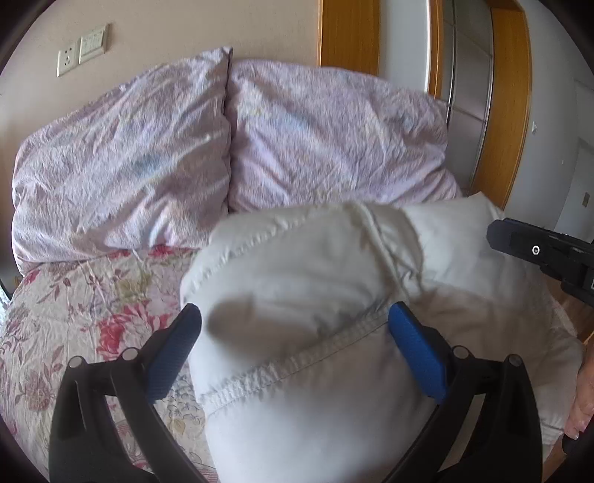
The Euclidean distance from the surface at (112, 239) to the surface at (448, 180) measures 75.1 centimeters.
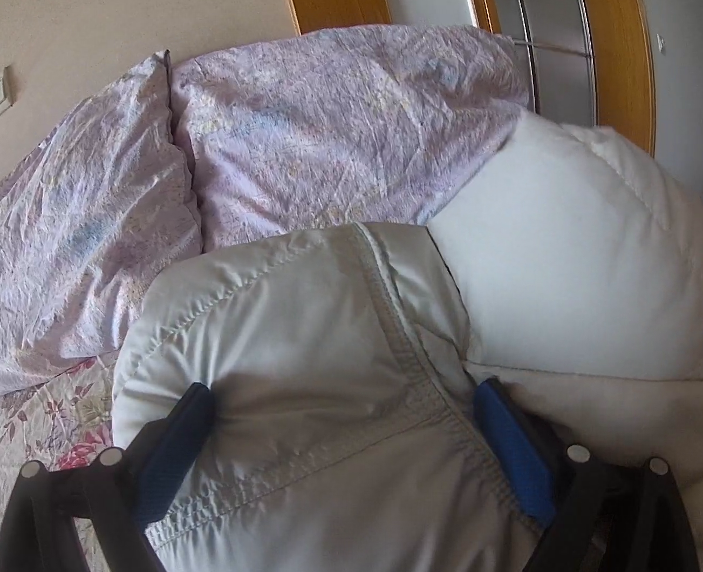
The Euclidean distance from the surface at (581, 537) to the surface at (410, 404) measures 7.4 centimeters.
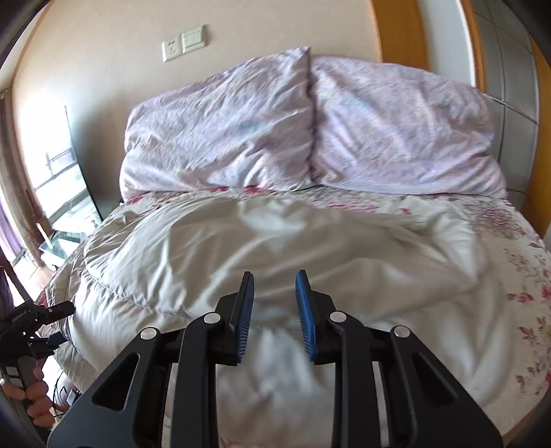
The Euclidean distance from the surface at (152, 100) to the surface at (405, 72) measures 75.6 centimeters.
